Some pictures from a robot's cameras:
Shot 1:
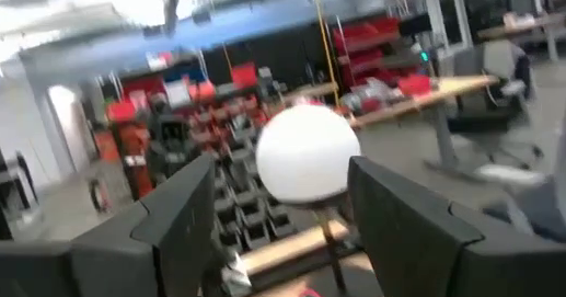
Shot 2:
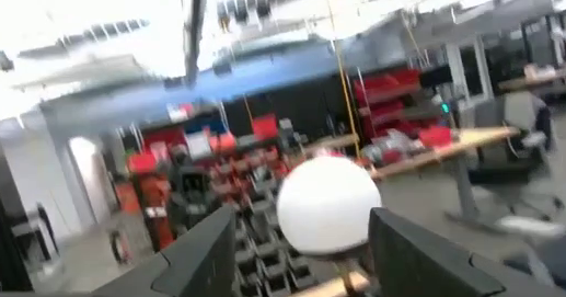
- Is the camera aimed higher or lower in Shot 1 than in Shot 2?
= lower
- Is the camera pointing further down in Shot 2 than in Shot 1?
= no
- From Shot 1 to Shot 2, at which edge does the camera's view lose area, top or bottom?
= bottom
